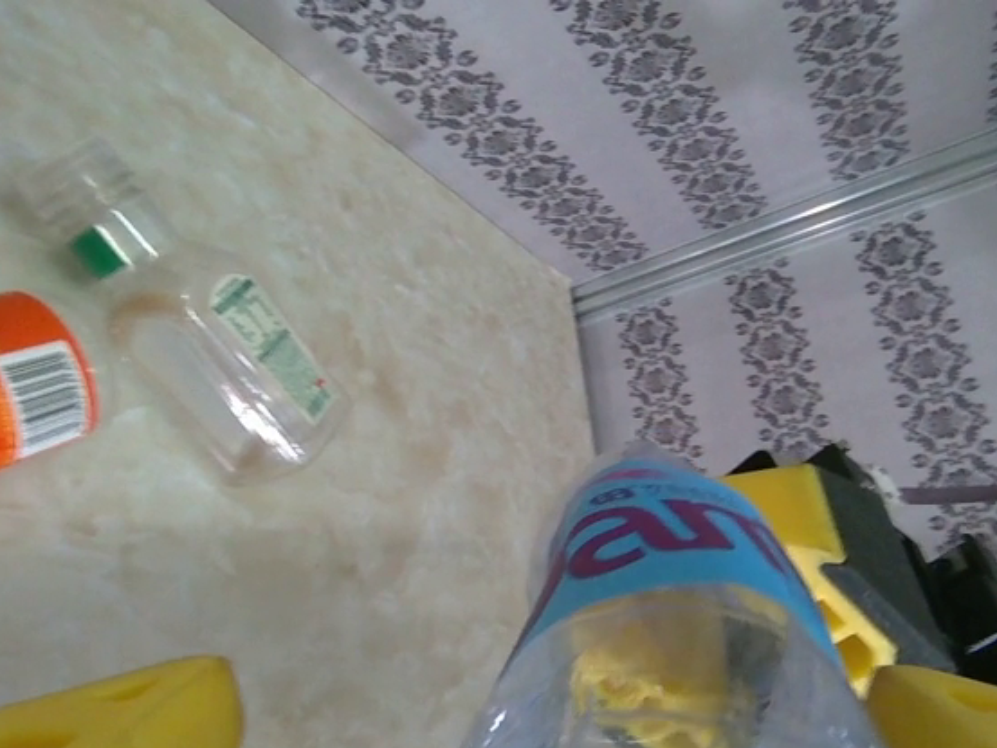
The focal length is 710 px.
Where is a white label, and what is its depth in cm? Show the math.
Position in the image: (42, 377)
Endpoints: (30, 347), (58, 444)
Size in pixels = √((58 - 30)² + (444 - 347)²) = 101 px
Physical size ≈ 3.5 cm
Distance = focal length × physical size / size in pixels = 710 × 3.5 / 101 = 24.6 cm
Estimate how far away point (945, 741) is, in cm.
7.8
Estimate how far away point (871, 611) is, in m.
0.158
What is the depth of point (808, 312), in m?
0.736
